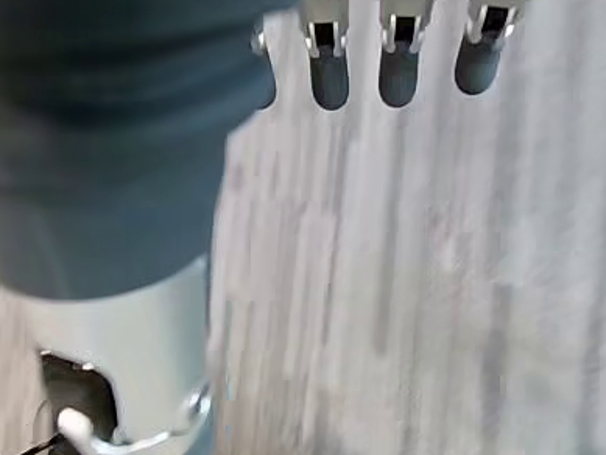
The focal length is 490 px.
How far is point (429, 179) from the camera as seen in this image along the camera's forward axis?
774mm

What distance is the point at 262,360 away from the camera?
1.018m

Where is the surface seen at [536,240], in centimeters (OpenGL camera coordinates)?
(31.6, -1.7, -66.7)

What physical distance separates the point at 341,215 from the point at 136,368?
82.6 cm

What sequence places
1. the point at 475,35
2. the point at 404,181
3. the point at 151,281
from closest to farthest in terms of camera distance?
the point at 151,281 < the point at 475,35 < the point at 404,181

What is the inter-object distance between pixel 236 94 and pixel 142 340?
34mm

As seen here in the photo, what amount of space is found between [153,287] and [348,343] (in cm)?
84.0

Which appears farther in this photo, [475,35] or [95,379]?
[475,35]

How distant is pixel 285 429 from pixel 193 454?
3.090ft

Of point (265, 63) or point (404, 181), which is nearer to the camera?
point (265, 63)

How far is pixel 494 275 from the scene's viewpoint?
27.69 inches

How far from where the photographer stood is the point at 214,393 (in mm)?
1116

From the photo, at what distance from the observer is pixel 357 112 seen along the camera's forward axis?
34.18 inches

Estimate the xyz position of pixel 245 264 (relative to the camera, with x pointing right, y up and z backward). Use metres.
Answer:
(-0.123, -0.078, -1.062)

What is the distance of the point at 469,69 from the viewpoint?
0.176 meters

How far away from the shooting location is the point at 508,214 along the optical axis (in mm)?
692

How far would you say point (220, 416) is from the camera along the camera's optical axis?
110.0cm

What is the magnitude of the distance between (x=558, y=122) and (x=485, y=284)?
24.3 centimetres

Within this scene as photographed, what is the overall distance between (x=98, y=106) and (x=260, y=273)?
98.5 centimetres

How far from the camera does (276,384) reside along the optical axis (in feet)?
3.239

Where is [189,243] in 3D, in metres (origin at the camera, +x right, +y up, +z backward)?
(-0.015, -0.002, -0.066)

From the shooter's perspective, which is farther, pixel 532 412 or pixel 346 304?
pixel 346 304

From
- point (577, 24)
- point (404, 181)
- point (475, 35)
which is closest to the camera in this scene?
point (475, 35)
